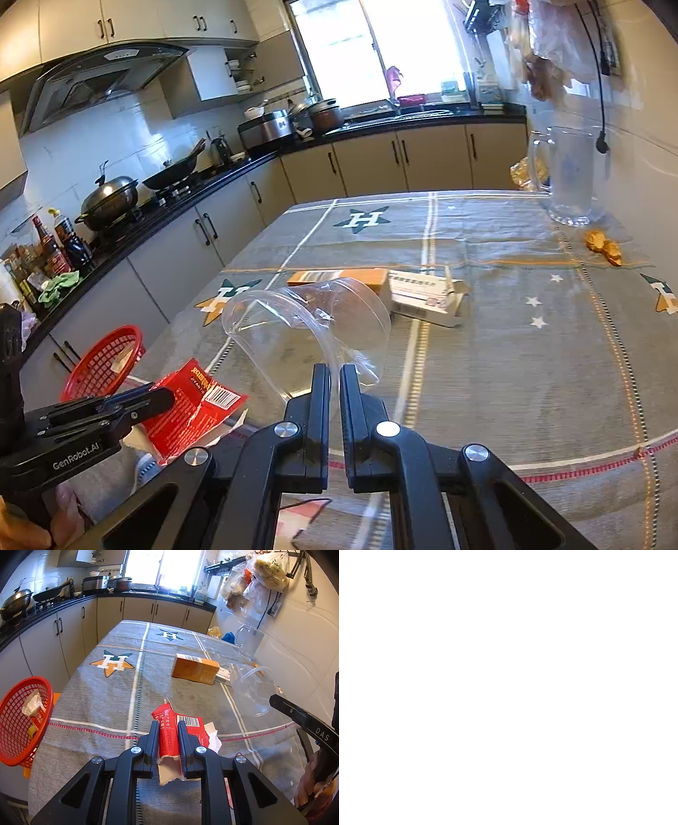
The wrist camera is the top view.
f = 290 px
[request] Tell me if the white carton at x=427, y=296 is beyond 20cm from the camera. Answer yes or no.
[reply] yes
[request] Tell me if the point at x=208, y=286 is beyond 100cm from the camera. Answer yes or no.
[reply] no
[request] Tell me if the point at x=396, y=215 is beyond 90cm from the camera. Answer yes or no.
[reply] no
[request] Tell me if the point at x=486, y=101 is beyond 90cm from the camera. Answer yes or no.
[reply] yes
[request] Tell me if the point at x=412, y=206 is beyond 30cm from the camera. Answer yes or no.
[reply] yes
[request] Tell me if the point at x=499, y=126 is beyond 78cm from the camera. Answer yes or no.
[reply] yes
